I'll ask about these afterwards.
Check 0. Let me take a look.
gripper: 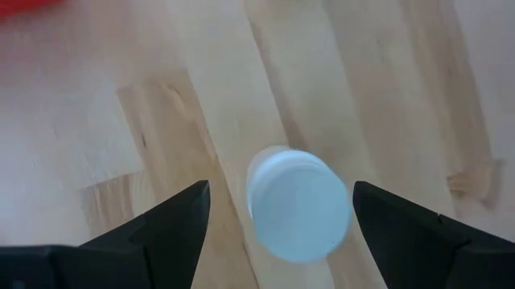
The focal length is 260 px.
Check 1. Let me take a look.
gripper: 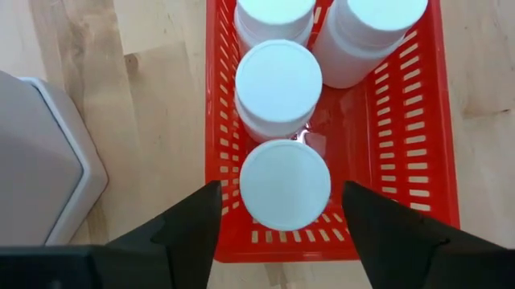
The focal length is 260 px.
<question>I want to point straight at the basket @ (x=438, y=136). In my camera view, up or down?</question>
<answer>up</answer>
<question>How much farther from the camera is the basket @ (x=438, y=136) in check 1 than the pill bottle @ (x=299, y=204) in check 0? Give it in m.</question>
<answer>0.024 m</answer>
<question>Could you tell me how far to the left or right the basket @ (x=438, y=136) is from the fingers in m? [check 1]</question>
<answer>right 0.076 m</answer>
